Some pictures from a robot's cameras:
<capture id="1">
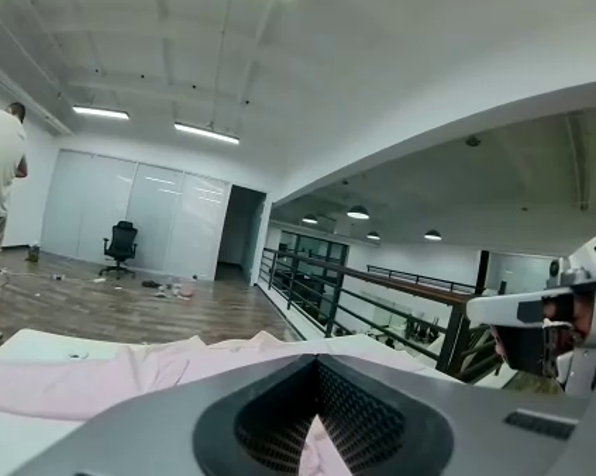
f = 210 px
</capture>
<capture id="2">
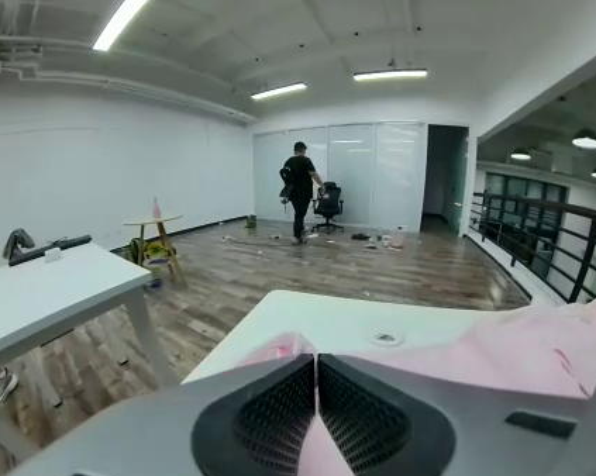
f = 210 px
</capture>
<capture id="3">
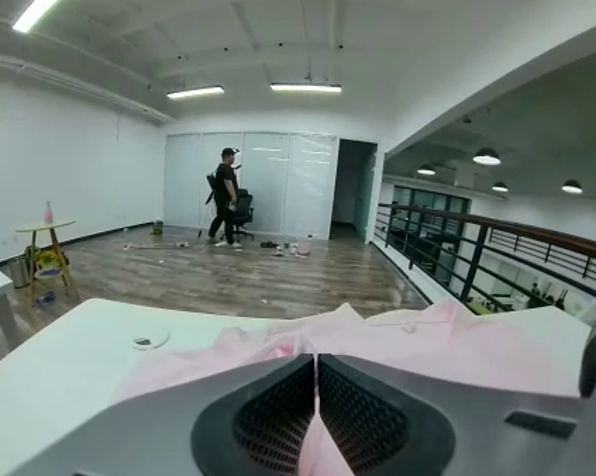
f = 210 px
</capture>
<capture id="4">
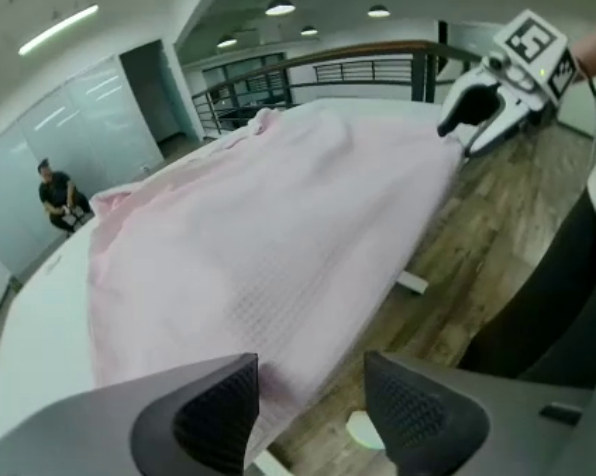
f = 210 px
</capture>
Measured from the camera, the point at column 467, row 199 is 4.2 feet away.
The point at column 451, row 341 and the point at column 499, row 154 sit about 7.5 feet from each other.
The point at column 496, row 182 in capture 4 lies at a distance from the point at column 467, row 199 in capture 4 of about 1.6 feet.
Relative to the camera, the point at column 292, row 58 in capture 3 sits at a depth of 11.1 feet.
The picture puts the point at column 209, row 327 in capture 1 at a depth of 7.7 feet.
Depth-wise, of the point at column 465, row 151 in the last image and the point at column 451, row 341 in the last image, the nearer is the point at column 465, row 151 in the last image.
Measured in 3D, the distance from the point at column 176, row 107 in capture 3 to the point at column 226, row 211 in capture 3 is 11.4 feet.
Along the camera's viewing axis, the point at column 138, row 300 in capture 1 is 7.8 feet out.
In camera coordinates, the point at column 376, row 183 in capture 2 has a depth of 14.9 feet.
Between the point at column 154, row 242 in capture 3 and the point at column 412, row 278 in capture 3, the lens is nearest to the point at column 412, row 278 in capture 3.
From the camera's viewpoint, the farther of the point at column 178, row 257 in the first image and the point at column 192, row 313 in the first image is the point at column 178, row 257 in the first image.
